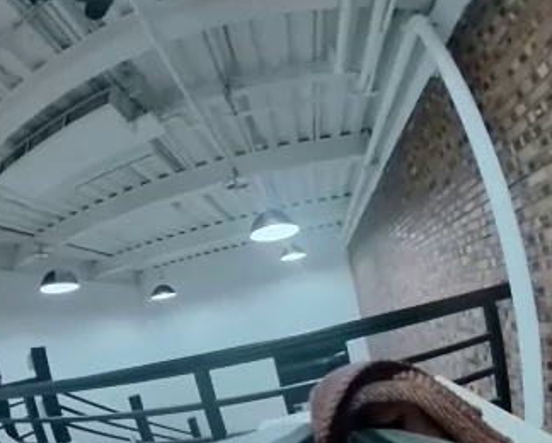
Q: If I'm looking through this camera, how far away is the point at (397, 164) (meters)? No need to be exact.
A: 2.31 meters.
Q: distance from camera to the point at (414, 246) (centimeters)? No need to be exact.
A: 214 centimeters.
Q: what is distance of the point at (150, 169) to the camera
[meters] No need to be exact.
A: 3.06 meters.
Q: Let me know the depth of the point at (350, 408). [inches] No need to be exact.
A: 3 inches.
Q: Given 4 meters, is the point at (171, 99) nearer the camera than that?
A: Yes.
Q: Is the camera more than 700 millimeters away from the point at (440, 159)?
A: Yes.
